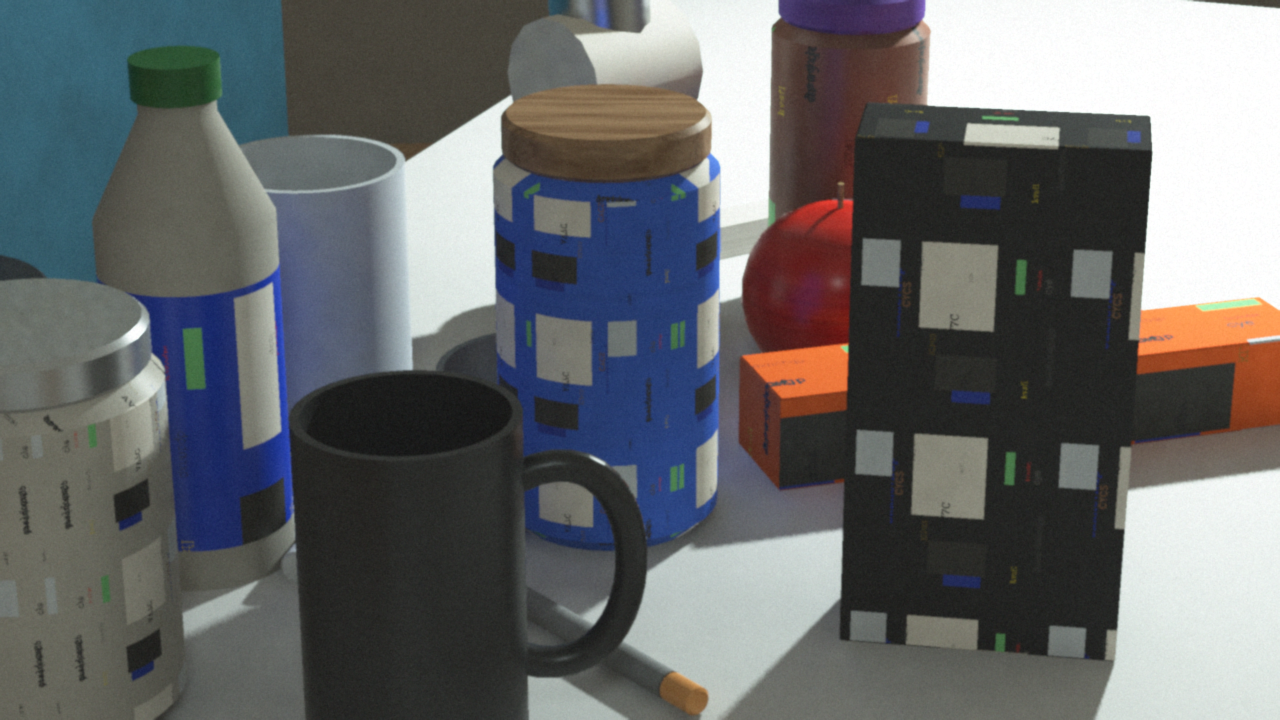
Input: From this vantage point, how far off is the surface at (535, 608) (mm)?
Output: Around 855 mm
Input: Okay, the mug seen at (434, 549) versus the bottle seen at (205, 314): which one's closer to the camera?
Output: The mug
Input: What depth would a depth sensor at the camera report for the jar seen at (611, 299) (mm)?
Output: Around 871 mm
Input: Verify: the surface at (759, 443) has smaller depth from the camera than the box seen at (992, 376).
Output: No
